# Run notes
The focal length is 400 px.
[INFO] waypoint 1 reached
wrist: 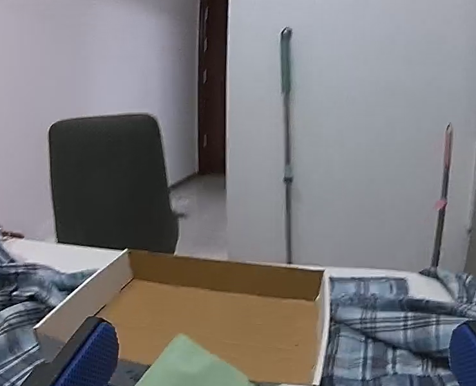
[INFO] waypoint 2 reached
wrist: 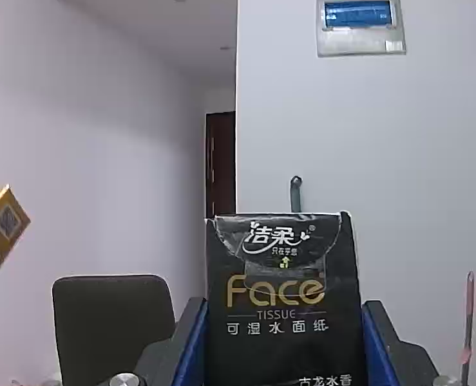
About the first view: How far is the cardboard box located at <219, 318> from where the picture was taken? 0.39 metres
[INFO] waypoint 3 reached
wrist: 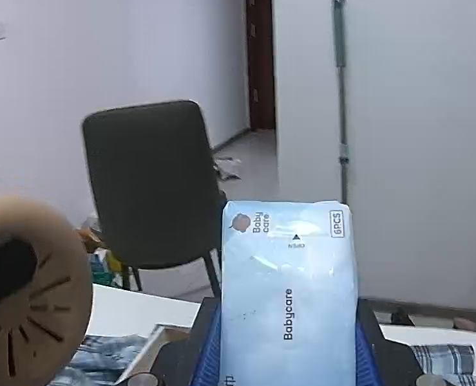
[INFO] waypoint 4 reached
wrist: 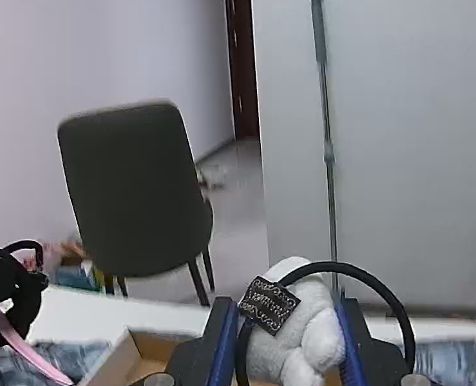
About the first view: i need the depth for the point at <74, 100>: 2.41 metres
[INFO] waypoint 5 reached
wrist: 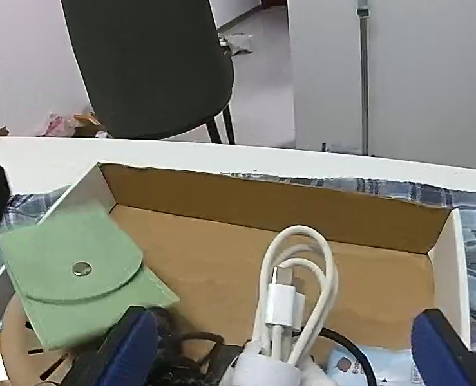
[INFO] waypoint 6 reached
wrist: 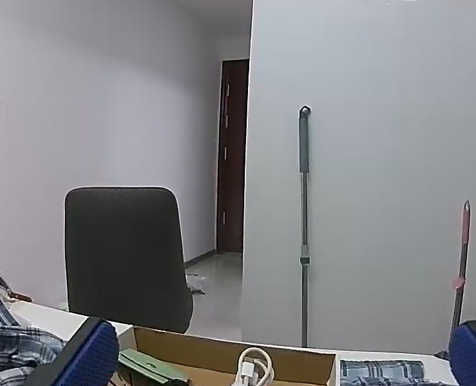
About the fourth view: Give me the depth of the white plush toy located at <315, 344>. 0.10 metres
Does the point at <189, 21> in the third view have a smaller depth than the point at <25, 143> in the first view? no
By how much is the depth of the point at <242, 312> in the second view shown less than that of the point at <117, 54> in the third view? 2.25 metres
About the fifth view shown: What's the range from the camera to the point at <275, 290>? 0.14 metres
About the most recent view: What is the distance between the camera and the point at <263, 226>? 1.49 metres
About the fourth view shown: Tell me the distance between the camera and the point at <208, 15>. 3.59 metres
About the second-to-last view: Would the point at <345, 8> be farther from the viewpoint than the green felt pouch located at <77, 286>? yes
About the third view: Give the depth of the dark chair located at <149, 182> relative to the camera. 1.11 metres
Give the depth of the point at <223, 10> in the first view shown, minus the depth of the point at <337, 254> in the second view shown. 3.88 metres
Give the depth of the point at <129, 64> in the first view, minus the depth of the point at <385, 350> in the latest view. 1.67 metres
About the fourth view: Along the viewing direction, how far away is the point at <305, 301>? 0.11 metres
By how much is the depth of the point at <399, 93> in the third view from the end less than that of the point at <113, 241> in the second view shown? 1.63 metres
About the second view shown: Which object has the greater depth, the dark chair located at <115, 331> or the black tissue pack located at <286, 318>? the dark chair
